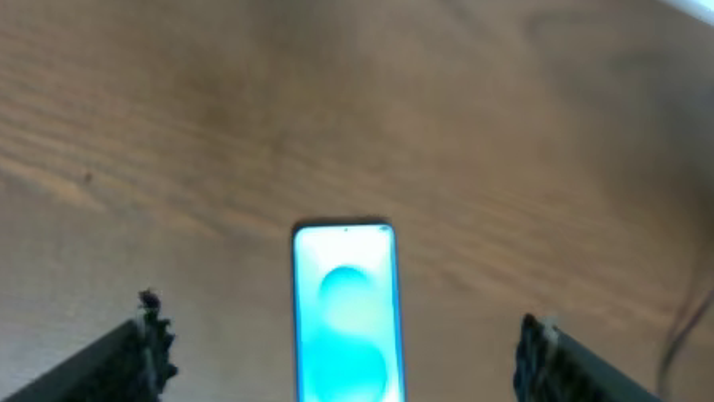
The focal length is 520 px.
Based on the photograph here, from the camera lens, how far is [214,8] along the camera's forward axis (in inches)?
14.28

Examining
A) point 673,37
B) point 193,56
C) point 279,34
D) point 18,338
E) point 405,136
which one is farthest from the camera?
point 673,37

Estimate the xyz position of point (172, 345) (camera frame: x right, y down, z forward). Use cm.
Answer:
(-11.5, 9.0, 32.7)

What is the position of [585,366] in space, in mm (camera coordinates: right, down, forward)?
(34, 24, 78)

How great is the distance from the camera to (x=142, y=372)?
0.091 metres

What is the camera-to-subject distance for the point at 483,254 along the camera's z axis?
41.8 centimetres

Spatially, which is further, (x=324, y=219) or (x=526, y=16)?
(x=526, y=16)

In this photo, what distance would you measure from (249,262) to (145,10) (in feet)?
0.614

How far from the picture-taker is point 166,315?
0.328 meters

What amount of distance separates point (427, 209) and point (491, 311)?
9.5 centimetres

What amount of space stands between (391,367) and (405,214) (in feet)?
0.362

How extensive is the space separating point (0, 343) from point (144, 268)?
3.37 inches

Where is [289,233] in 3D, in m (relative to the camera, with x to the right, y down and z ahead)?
(-0.047, 0.022, 0.363)

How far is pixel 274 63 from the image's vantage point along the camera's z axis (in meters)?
0.374

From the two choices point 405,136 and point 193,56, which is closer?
point 193,56

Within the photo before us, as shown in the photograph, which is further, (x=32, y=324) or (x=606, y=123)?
(x=606, y=123)

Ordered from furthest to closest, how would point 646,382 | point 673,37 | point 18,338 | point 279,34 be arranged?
point 673,37 > point 646,382 > point 279,34 > point 18,338

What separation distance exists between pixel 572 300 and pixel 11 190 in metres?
0.423

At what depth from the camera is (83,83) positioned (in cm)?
32.5

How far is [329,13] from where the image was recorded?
1.297 ft

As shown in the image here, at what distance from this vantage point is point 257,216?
1.168 ft

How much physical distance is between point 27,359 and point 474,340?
30.0 centimetres

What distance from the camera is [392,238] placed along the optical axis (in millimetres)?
381
